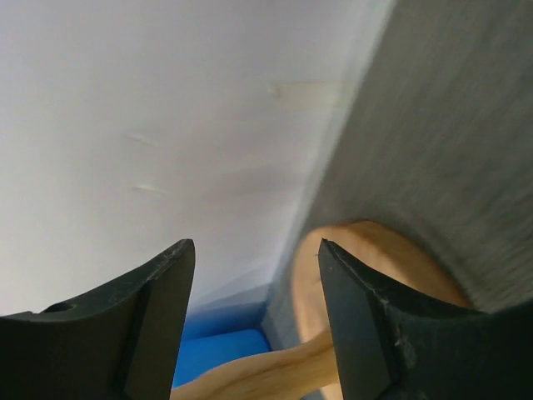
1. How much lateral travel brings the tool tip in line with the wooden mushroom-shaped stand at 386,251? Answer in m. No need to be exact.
0.06 m to the right
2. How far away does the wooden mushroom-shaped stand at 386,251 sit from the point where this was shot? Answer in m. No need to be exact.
approximately 0.16 m
